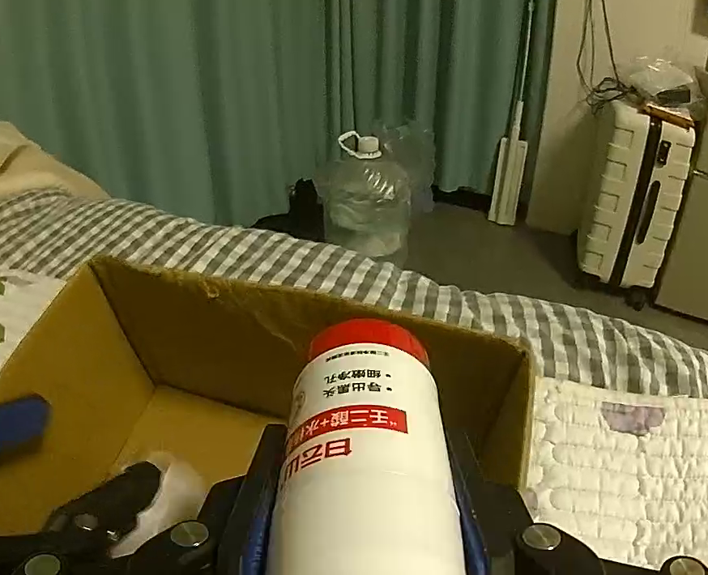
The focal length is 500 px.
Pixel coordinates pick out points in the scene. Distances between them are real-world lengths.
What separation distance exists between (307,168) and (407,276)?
1746mm

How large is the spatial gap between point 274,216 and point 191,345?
5.577 ft

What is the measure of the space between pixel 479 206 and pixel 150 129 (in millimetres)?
1380

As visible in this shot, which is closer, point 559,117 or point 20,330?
point 20,330

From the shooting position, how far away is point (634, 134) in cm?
122.3

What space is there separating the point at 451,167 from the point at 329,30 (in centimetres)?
77.0

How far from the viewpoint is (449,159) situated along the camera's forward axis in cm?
200.2

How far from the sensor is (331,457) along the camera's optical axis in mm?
81

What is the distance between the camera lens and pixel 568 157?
1.756 metres

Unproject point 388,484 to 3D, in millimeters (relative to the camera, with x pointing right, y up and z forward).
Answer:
(5, -31, 74)

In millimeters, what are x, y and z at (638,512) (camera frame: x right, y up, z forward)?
(161, -126, 229)

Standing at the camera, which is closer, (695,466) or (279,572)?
(279,572)

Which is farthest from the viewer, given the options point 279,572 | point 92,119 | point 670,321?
point 670,321

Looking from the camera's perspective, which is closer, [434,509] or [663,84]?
[434,509]

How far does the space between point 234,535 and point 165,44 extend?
1.417 metres

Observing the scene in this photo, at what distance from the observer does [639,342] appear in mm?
330

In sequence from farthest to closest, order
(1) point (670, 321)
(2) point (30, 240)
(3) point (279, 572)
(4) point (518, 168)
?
(4) point (518, 168) > (1) point (670, 321) > (2) point (30, 240) > (3) point (279, 572)

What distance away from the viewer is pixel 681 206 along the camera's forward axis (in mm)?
1290

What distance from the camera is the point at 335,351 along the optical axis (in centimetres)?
10.9

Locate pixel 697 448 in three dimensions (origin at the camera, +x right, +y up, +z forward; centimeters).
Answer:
(21.5, -9.8, 24.7)

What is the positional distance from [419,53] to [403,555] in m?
2.023

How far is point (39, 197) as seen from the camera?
1.886 ft

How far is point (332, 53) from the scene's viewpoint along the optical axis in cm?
192.4
